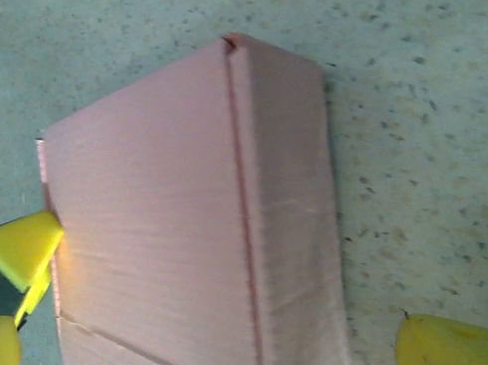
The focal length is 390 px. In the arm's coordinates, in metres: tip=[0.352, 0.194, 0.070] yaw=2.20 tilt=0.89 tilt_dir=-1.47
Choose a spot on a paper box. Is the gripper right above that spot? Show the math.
Paper box: at (180, 237)
Where the gripper would land: (250, 317)
Offset right in the image ≈ -0.030 m
Offset up in the image ≈ 0.018 m
Image right, in the arm's axes = (cos(yaw), sin(yaw)) = (cos(2.20), sin(2.20)) = (-0.589, 0.808)
Image up, in the arm's axes = (-sin(yaw), cos(yaw)) = (-0.808, -0.589)
Move = offset right × image right + offset up × image up = -0.030 × (-0.589, 0.808) + 0.018 × (-0.808, -0.589) = (0.003, -0.035) m
New position = tip + move = (0.352, 0.194) + (0.003, -0.035) = (0.355, 0.159) m
Length of the move = √(0.003² + (-0.035)²) = 0.035 m
Lined up (within 0.02 m)? 0.035 ≥ 0.02, so no
